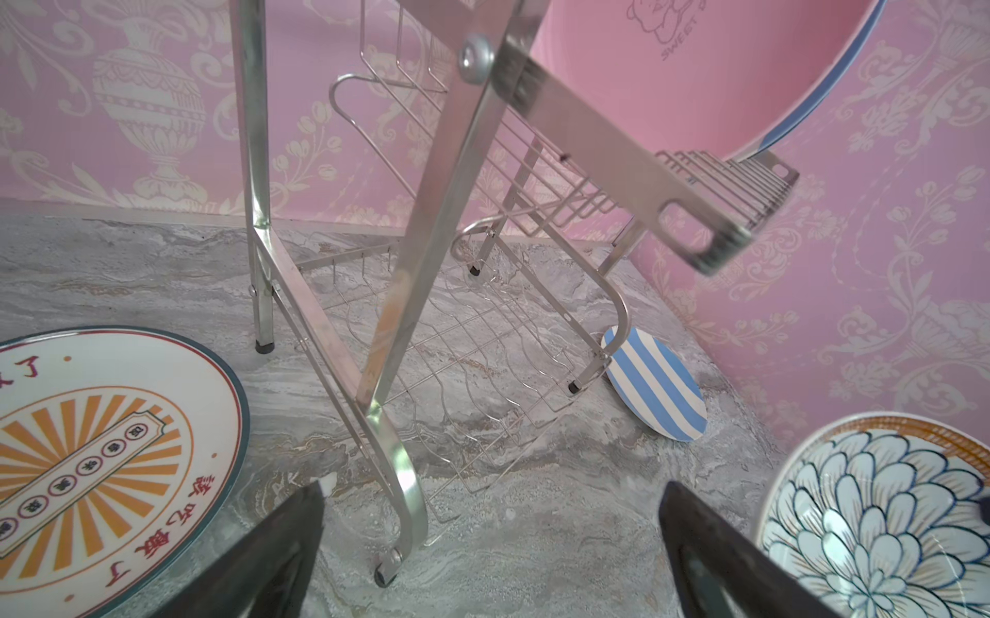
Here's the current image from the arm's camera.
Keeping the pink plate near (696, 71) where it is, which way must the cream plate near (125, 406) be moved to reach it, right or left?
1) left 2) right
2) right
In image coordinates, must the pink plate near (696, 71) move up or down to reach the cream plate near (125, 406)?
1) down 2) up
1) down
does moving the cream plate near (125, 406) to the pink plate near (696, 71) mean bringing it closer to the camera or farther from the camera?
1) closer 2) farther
1) closer
